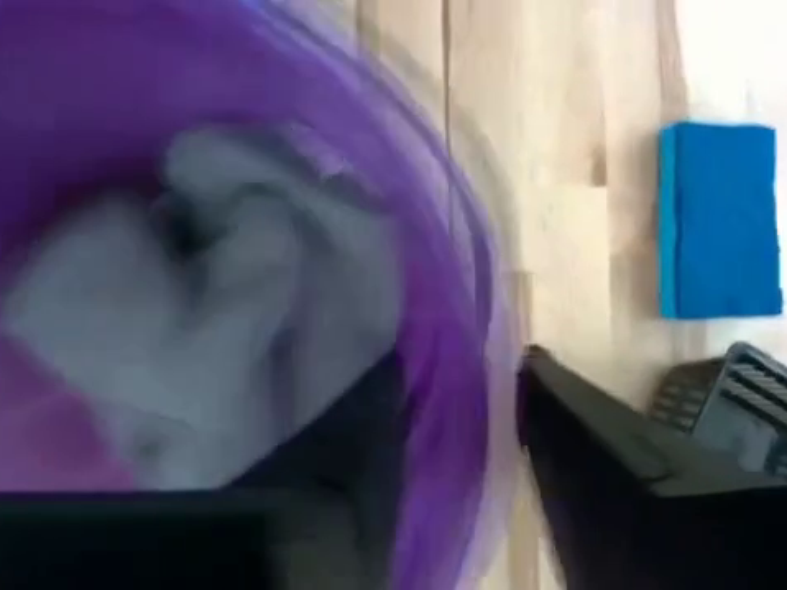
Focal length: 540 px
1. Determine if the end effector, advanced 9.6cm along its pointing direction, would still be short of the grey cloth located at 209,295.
Nope.
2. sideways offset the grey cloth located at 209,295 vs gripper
3.0in to the left.
